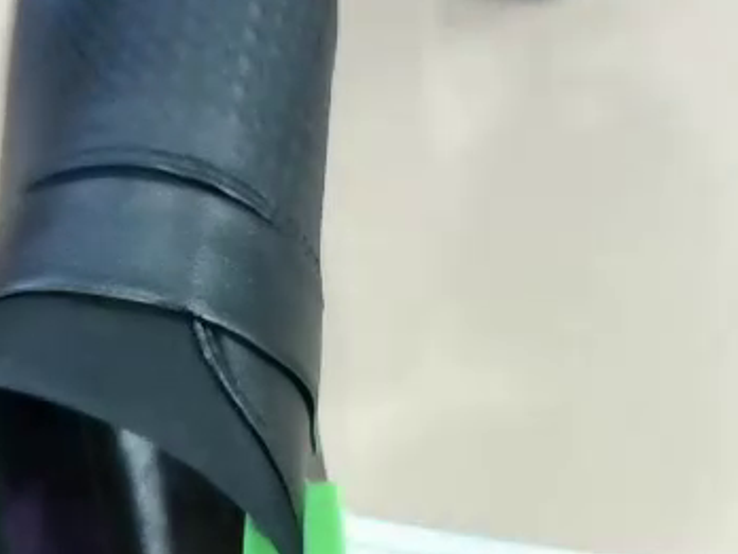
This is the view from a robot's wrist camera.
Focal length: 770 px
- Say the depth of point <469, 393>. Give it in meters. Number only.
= 0.389
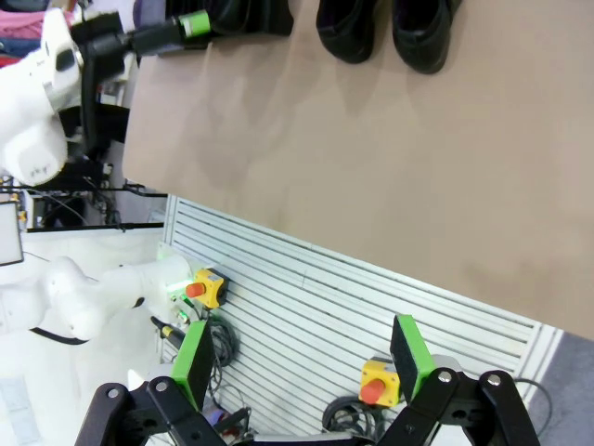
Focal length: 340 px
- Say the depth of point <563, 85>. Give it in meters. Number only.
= 0.316
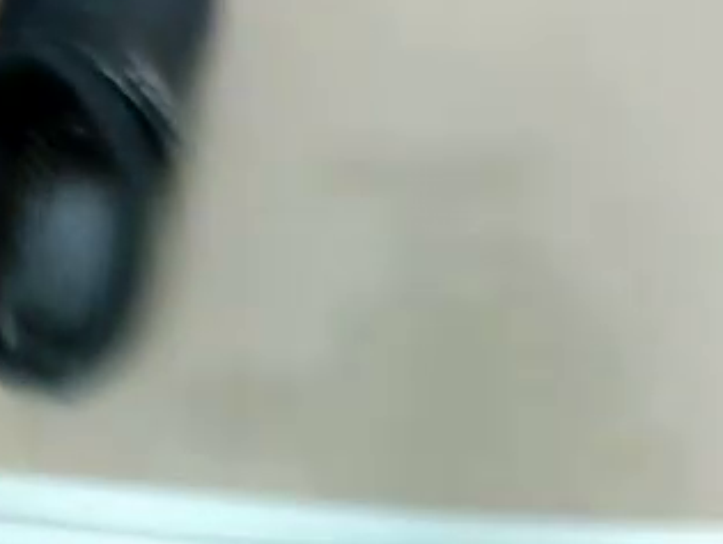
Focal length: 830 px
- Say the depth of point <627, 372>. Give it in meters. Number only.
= 0.374
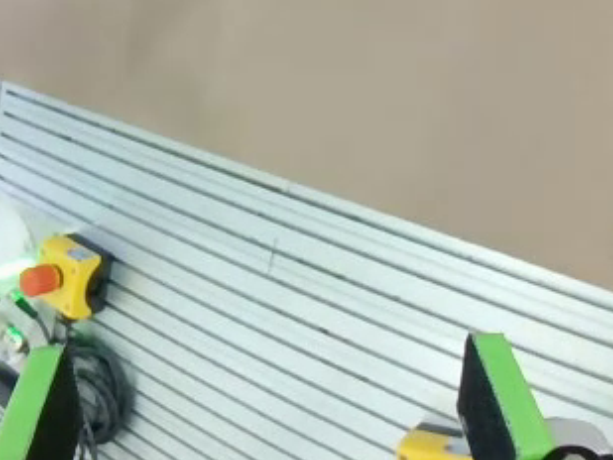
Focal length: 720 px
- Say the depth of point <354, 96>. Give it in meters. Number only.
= 0.515
